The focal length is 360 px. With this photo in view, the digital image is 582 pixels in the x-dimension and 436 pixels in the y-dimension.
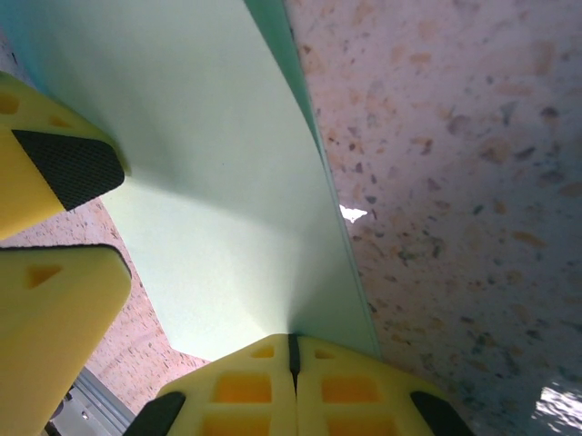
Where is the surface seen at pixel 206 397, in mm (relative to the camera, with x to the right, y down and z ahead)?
(-15, 30, 61)

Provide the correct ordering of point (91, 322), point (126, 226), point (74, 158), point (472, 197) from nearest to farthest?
1. point (472, 197)
2. point (91, 322)
3. point (74, 158)
4. point (126, 226)

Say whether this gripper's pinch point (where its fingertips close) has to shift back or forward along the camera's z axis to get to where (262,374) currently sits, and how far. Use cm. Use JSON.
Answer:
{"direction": "back", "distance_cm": 2.3}

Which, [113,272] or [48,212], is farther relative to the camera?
[48,212]

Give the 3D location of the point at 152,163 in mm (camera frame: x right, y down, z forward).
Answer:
(-38, -16, 96)

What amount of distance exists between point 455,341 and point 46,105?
0.113 m

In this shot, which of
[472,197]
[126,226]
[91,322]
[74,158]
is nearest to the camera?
[472,197]

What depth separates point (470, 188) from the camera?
50 mm

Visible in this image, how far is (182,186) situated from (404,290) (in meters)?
0.060

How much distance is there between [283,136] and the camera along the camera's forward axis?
0.066 meters

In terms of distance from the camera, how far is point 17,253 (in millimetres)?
64

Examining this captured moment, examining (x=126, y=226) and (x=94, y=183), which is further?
(x=126, y=226)

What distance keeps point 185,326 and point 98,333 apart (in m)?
0.057

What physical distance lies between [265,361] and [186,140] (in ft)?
0.173

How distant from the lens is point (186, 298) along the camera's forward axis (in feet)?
0.391

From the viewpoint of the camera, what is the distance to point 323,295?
7.8 centimetres

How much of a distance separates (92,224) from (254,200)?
0.099 m

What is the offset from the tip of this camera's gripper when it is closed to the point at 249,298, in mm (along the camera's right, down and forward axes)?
(-13, -14, 3)

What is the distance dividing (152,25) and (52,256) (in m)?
0.051

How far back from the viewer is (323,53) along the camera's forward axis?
0.180 ft

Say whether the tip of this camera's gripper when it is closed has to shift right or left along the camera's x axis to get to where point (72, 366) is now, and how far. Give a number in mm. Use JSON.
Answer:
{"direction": "left", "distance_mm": 46}

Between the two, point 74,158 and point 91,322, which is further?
point 74,158

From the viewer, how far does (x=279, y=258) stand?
0.268 feet

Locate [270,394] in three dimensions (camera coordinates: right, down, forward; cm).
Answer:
(-0.4, 3.3, 6.8)

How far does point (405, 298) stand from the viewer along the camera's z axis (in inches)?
2.59

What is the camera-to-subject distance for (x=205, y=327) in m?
0.120

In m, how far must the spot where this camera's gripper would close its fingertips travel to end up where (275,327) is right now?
0.009
